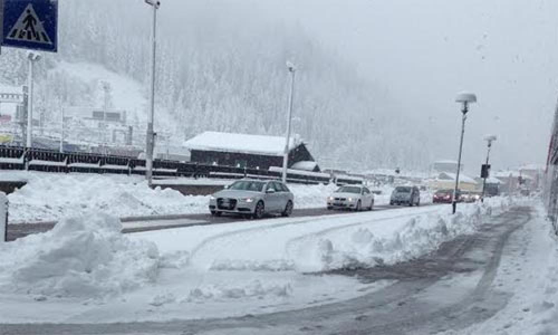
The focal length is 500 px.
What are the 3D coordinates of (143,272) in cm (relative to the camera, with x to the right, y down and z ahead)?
(-212, 163, 780)

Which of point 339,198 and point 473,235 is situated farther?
point 339,198

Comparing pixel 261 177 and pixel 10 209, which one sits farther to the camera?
pixel 261 177

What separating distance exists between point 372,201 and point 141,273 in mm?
24951

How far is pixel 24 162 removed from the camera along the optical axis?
21.0m

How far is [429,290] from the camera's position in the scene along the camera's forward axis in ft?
28.1

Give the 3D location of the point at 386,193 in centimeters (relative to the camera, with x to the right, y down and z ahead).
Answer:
(1394, 337, 6488)

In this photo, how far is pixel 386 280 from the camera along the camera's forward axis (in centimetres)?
917

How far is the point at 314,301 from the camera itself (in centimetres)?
734

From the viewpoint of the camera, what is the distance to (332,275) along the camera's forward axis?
926 centimetres

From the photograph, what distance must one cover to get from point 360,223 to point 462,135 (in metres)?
9.11

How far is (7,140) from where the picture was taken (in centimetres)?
6006

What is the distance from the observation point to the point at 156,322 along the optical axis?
19.6 feet

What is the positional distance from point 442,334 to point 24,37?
6441mm

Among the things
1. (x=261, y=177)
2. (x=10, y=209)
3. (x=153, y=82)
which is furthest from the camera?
(x=261, y=177)

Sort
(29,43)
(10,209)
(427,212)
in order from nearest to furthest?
(29,43)
(10,209)
(427,212)

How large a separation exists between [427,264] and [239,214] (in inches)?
410

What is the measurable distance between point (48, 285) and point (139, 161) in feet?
71.5

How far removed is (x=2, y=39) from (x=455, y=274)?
888cm

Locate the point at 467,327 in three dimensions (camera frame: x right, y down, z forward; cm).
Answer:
(238, 202, 630)

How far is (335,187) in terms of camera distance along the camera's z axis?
46.0m

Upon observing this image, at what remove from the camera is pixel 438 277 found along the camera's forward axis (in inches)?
382

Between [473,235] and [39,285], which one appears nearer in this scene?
[39,285]
